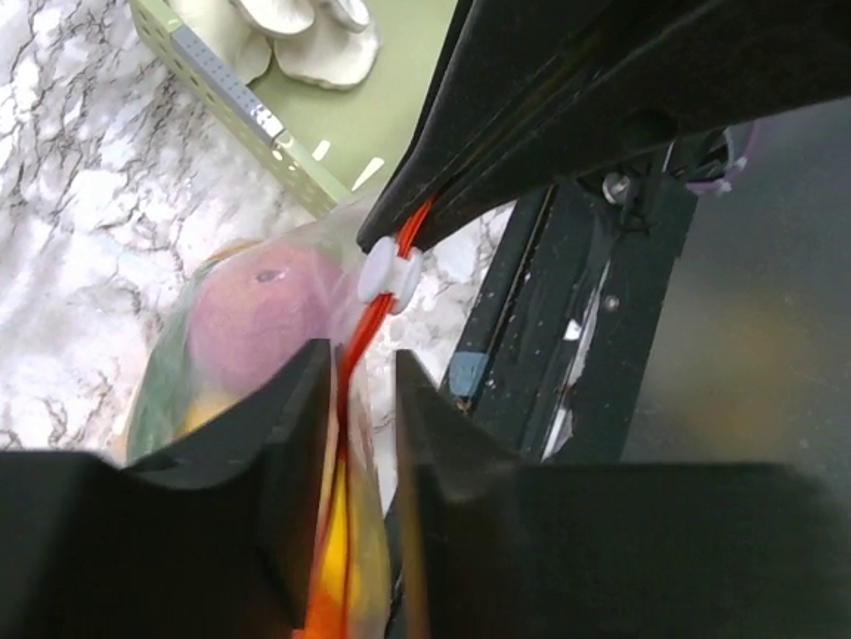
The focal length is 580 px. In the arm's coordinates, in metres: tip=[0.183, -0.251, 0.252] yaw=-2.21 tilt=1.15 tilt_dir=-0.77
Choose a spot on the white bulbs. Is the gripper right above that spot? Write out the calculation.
White bulbs: at (282, 3)
Spot straight below the gripper: (357, 364)
Offset right in the picture ~ -0.010 m
Offset up in the picture ~ 0.243 m
Picture right, in the arm's axes = (cos(yaw), sin(yaw)) = (cos(-2.21), sin(-2.21)) = (-0.597, -0.803)
Picture up, in the arm's axes = (-sin(yaw), cos(yaw)) = (0.803, -0.597)
Move = offset right * picture right + offset up * picture up = -0.010 * (-0.597, -0.803) + 0.243 * (0.803, -0.597) = (0.201, -0.137) m
New position = tip + move = (0.183, -0.251) + (0.201, -0.137) = (0.384, -0.388) m
Length of the move = sqrt(0.201**2 + (-0.137)**2) = 0.243 m
Lined up (within 0.02 m)? 0.243 >= 0.02, so no
